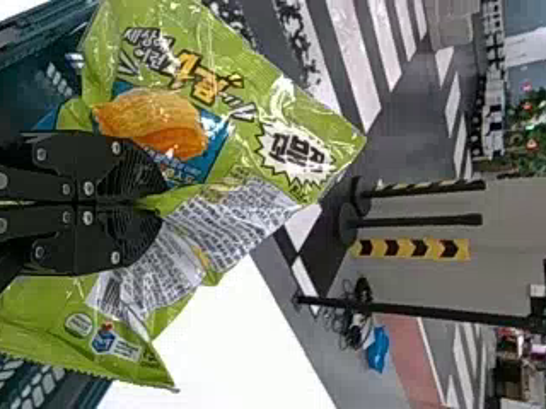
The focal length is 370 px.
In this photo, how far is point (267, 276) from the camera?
1.92 m

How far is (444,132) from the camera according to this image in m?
6.03

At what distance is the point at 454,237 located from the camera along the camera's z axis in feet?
8.19

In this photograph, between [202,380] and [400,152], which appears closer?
[202,380]

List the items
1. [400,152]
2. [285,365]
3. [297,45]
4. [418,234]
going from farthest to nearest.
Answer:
[400,152], [418,234], [297,45], [285,365]

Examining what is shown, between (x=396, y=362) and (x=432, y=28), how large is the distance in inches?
190.06

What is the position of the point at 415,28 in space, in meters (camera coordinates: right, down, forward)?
(1.855, -2.304, 4.758)

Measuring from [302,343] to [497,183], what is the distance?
1.91m

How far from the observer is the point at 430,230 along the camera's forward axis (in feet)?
8.65

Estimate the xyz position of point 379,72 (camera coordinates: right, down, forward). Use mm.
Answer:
(1020, -1267, 3512)

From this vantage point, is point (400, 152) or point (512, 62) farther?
point (512, 62)

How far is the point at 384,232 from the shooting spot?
9.162 ft

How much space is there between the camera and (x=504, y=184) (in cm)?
270.8

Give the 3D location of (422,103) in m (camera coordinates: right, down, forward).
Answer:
(1.985, -1.353, 4.878)

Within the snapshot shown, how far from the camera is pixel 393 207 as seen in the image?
3047 mm

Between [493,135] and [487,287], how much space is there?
735.4cm

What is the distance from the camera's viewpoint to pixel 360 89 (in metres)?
3.08

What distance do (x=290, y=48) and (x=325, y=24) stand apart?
57.7 centimetres

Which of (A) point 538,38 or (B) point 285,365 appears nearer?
(B) point 285,365

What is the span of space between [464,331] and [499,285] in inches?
196.96

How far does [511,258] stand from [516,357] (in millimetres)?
9598

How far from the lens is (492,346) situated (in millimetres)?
9375

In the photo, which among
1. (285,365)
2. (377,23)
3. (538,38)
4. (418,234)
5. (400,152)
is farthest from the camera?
(538,38)
